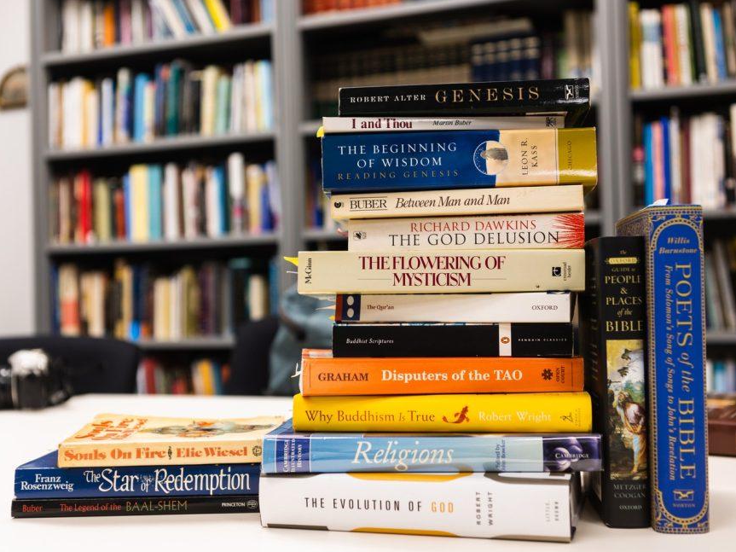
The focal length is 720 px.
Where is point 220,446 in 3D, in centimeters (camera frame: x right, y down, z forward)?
(-14, 16, 67)

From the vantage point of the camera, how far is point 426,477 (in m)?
0.60

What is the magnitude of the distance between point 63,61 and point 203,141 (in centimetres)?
73

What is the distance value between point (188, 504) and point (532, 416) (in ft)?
1.08

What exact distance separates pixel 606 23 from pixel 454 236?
1737 millimetres

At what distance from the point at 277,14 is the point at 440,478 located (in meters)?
2.20

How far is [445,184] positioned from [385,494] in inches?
11.1

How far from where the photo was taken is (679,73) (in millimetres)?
2118

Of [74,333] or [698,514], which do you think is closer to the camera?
[698,514]

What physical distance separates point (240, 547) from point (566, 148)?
0.44 metres

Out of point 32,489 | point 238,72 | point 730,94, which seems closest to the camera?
point 32,489

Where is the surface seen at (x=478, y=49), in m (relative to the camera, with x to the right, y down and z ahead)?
(0.36, -0.75, 2.37)

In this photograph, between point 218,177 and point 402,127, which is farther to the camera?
point 218,177

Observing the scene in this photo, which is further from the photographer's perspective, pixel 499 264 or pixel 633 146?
pixel 633 146

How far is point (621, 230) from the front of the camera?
2.32 ft

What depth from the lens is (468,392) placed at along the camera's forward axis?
0.64m

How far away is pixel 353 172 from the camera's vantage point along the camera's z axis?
2.23ft

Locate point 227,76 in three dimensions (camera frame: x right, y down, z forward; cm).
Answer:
(-52, -73, 267)

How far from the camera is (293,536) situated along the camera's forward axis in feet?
2.02

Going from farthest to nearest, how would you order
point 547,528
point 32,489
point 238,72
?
point 238,72
point 32,489
point 547,528

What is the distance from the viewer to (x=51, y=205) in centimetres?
288

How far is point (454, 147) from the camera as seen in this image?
668 mm

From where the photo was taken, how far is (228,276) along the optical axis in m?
2.66
